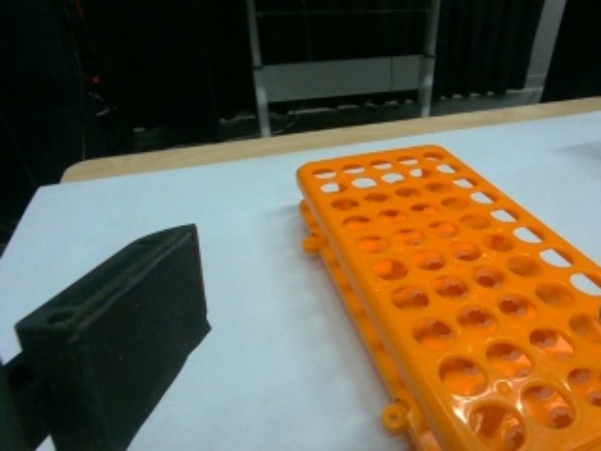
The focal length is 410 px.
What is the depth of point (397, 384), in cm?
18.5
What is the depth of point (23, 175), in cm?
116.3
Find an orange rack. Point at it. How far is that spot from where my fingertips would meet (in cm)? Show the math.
Where the fingertips would meet: at (399, 253), depth ≈ 11.4 cm
Orange rack: at (470, 292), depth ≈ 19.7 cm
Ahead = object depth - fingertip depth = 19.7 - 11.4 = 8.3 cm
Right of the fingertips ≈ 4.2 cm
Down from the fingertips ≈ 2.4 cm
Straight-line distance = √(ahead² + right² + down²) = √(8.3² + 4.2² + 2.4²) = 9.6 cm
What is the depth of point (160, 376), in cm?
7.2
